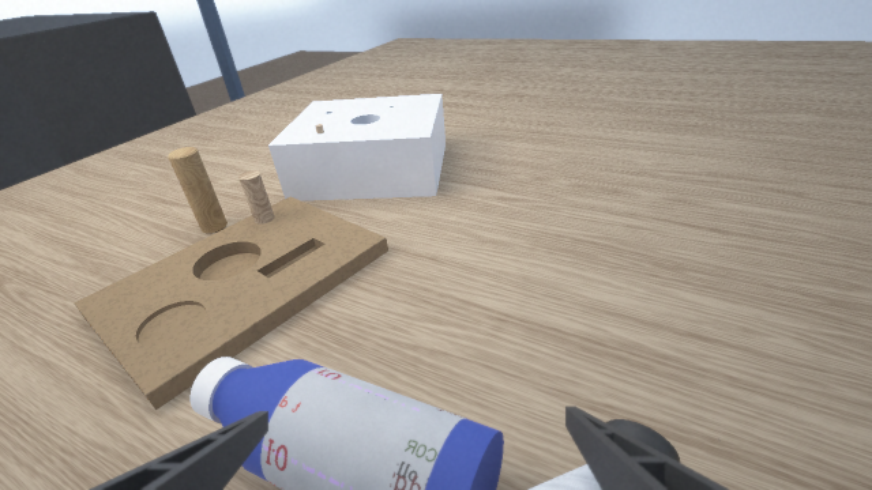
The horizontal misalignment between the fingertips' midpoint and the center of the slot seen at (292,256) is 217 millimeters.
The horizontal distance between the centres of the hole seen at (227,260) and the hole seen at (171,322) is 69 millimeters.
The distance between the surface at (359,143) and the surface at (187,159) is 144 millimeters.
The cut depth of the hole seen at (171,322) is 4 millimeters.
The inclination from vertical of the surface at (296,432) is 58°.
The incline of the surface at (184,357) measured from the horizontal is 0°.
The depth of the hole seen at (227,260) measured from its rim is 12 millimeters.
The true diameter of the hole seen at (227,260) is 52 millimeters.
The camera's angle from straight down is 56°.
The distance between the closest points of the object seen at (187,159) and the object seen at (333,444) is 211 millimeters.
